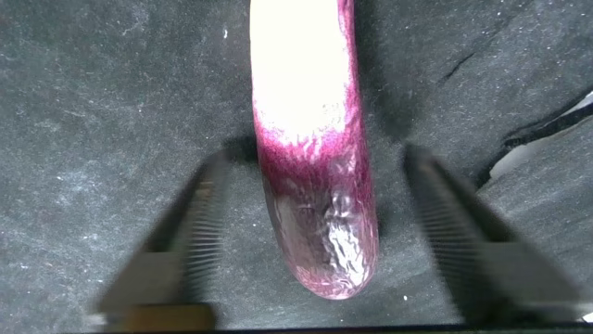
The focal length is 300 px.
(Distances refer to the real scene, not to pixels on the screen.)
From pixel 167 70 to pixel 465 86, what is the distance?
0.366 feet

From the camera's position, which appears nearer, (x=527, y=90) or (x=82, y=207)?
(x=527, y=90)

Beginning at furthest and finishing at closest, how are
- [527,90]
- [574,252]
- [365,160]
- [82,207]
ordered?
[574,252] > [82,207] > [527,90] > [365,160]

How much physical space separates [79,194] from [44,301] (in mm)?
118

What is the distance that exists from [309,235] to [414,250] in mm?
101

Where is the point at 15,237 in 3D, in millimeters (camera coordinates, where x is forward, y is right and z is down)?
(160, -148, 38)

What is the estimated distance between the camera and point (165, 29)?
0.098m

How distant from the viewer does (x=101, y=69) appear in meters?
0.105

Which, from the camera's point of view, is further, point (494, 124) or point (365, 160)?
point (494, 124)

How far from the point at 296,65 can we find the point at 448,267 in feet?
0.228

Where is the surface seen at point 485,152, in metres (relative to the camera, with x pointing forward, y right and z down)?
(0.133, 0.088, -0.006)

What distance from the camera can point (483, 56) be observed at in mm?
107

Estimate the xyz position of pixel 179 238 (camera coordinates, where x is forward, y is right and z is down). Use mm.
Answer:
(78, -29, 19)

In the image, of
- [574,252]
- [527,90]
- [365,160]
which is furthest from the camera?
[574,252]

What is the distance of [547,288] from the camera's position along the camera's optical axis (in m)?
0.062

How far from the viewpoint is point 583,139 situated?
130 mm

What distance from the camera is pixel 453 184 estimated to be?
0.090 m

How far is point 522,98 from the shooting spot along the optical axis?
118 millimetres

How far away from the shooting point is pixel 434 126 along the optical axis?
124mm

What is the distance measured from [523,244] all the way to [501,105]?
71 mm

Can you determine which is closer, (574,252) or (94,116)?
(94,116)

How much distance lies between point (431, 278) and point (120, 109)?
0.201 metres

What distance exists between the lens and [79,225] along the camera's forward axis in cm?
15.5
